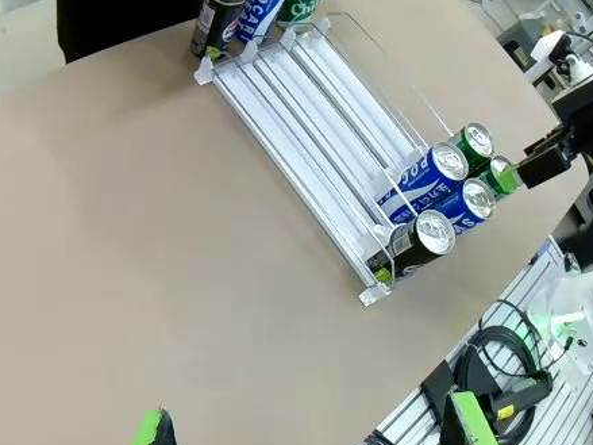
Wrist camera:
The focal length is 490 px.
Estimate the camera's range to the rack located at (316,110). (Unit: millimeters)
Approximately 686 millimetres.
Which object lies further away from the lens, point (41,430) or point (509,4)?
Point (509,4).
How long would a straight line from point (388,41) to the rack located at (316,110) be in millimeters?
Approximately 255 millimetres.
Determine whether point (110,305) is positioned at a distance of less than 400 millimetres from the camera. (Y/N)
N.
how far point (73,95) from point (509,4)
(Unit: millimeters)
Approximately 3412 millimetres.
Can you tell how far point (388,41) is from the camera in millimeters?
Approximately 826 millimetres.
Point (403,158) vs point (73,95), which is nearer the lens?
Point (73,95).
